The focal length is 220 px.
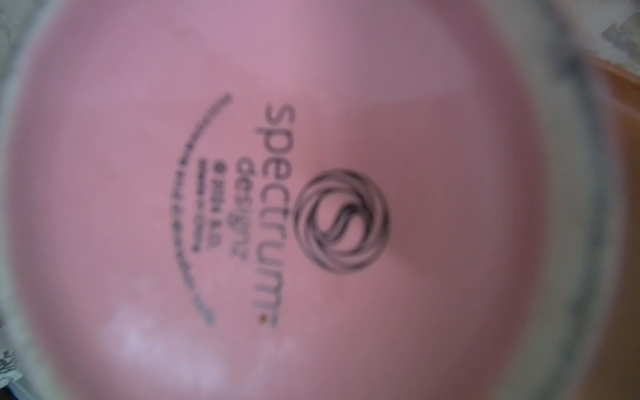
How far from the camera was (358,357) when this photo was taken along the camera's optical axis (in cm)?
14.0

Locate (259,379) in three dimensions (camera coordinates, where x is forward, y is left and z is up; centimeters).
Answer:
(6.4, 1.6, -4.9)

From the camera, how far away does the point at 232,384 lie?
0.149m

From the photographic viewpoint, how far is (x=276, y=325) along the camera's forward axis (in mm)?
146

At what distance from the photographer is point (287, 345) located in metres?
0.144

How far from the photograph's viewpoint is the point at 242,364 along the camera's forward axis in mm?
149

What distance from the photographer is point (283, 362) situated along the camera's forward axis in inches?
5.64

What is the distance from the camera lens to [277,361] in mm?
144

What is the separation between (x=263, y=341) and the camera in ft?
0.243
